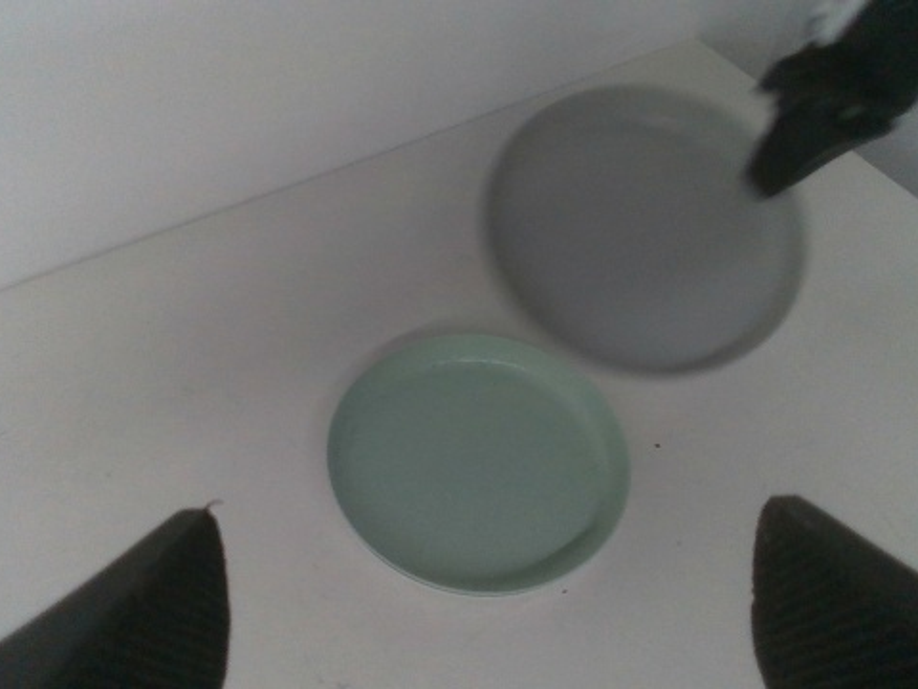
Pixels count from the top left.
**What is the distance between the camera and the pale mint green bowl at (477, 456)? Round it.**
Approximately 21 inches

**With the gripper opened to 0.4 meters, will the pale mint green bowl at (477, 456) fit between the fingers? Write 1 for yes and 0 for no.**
1

